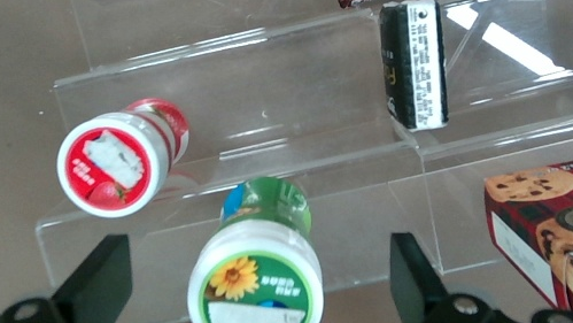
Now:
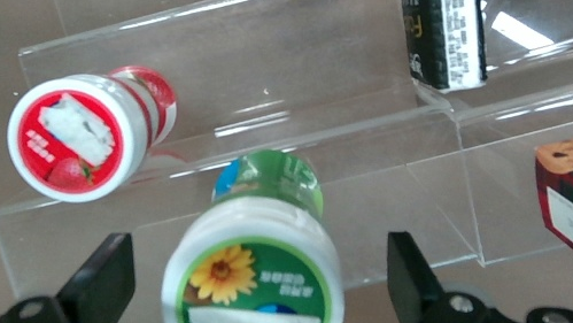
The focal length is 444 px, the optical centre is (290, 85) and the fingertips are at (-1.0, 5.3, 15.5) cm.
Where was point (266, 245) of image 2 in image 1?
[266, 257]
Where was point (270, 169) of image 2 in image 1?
[268, 195]
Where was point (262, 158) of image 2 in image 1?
[262, 184]
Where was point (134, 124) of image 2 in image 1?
[159, 155]
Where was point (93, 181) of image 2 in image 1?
[125, 200]
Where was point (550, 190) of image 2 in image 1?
[494, 214]
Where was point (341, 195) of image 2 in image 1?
[326, 214]
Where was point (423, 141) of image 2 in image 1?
[394, 172]
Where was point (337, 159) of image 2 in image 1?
[323, 184]
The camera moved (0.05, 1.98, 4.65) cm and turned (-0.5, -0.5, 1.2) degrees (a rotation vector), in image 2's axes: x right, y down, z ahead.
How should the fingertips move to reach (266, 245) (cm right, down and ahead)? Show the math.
Same point in image 1: (266, 257)
Lens distortion: small
With the camera's turn undone = (266, 257) rotated by (0.5, 0.5, -1.2) degrees = (274, 253)
Parallax in x = 274 − 266 = 8 px, too small to triangulate
Depth ≈ 12.6 cm
Right of the camera = (x − centre x) × depth / focal length = (266 − 290) × 12.6 / 444 = -0.7 cm
Down from the camera = (y − centre y) × depth / focal length = (245 − 85) × 12.6 / 444 = 4.5 cm
From the fingertips = (right, down, depth) − fingertips = (-0.7, 4.5, 12.6) − (-1.0, 5.3, 15.5) = (0.3, -0.8, -2.9) cm
Between the fingers? maybe
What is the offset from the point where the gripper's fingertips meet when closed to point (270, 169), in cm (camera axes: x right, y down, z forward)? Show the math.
Same point in image 1: (268, 195)
Lens distortion: small
With the camera's turn undone = (268, 195) rotated by (0.5, 0.5, -1.2) degrees = (274, 191)
Parallax in y = 191 − 169 = 22 px
Pixels from centre = 191 − 85 = 106 px
Depth = (focal length × move down − pixels from centre × move ahead) / parallax = (444 × 1.98 − 106 × 4.65) / 22 = (879.12 − 492.9) / 22 = 386.22 / 22 = 17.6 cm
Right of the camera = (x − centre x) × depth / focal length = (270 − 290) × 17.6 / 444 = -0.8 cm
Down from the camera = (y − centre y) × depth / focal length = (169 − 85) × 17.6 / 444 = 3.3 cm
From the fingertips = (right, down, depth) − fingertips = (-0.8, 3.3, 17.6) − (-1.0, 5.3, 15.5) = (0.2, -2.0, 2.1) cm
Between the fingers? no
